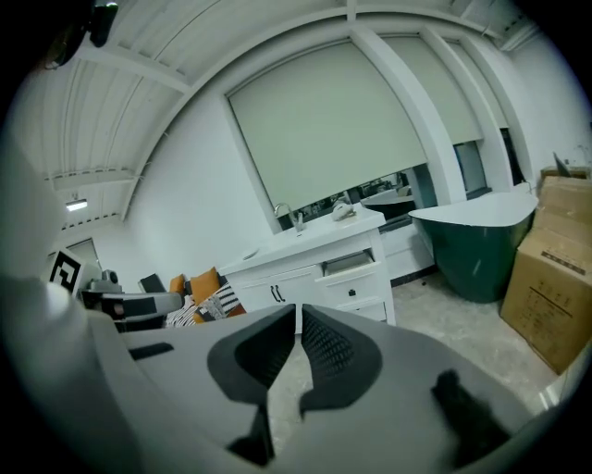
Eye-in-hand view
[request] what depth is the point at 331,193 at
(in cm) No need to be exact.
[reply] 122
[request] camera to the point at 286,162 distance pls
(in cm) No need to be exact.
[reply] 124
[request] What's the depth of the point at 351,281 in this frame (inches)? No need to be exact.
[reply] 22
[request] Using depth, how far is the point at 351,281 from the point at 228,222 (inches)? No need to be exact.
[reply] 50
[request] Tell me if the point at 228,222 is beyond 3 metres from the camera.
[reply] Nope
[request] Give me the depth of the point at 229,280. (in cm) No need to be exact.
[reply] 90
